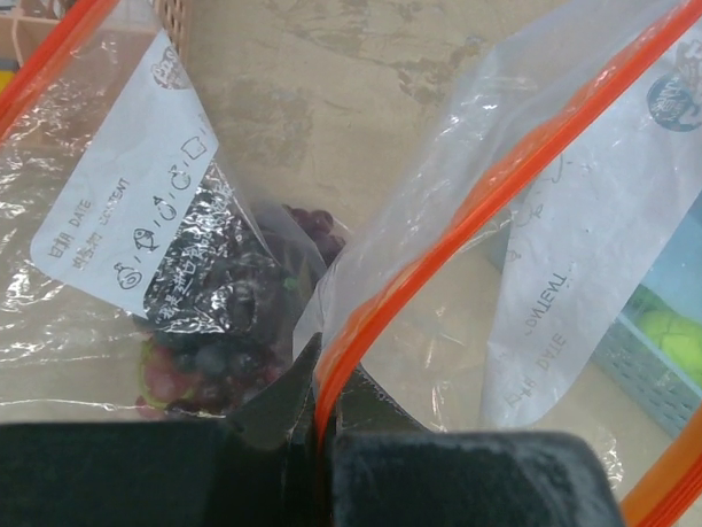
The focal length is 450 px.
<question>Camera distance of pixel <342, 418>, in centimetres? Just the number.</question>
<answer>8.1</answer>
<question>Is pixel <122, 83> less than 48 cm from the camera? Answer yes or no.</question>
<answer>yes</answer>
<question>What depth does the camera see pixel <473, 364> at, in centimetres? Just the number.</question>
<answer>35.9</answer>
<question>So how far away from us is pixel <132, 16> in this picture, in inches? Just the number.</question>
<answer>8.8</answer>
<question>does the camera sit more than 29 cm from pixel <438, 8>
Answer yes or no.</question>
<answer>yes</answer>
